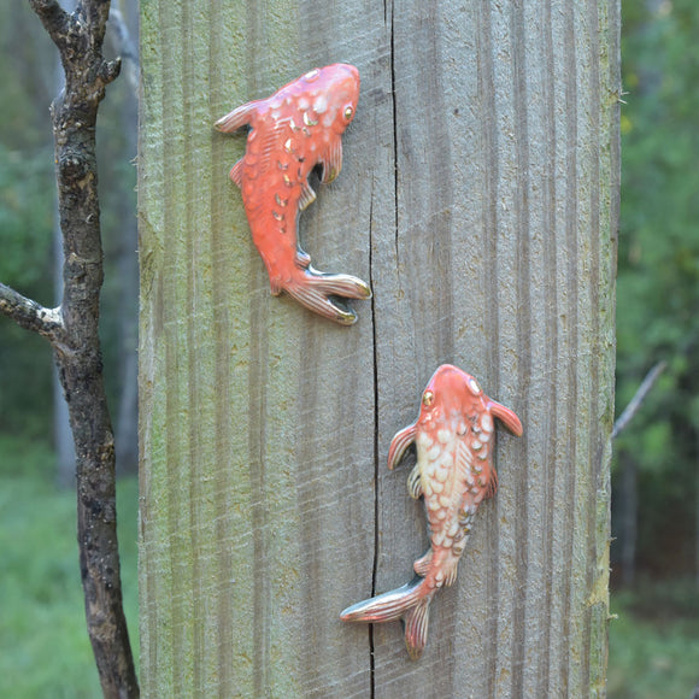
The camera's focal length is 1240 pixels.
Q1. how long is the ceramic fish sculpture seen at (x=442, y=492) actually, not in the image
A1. Approx. 54 mm

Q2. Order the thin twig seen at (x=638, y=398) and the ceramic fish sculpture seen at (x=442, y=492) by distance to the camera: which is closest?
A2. The ceramic fish sculpture

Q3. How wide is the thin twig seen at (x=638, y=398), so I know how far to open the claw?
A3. Approx. 3 mm

